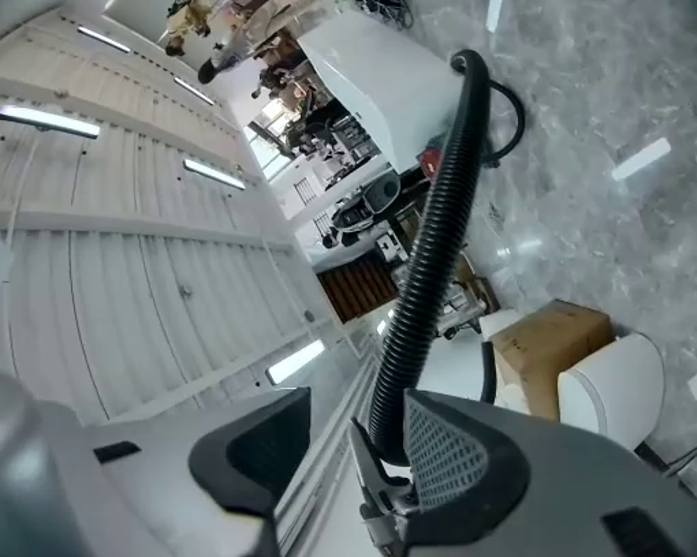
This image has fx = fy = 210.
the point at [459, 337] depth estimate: 3.677 m.
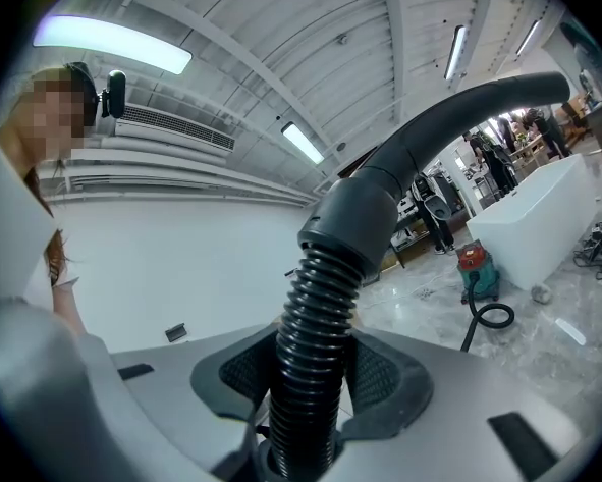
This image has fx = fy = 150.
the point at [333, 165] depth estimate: 3.641 m.
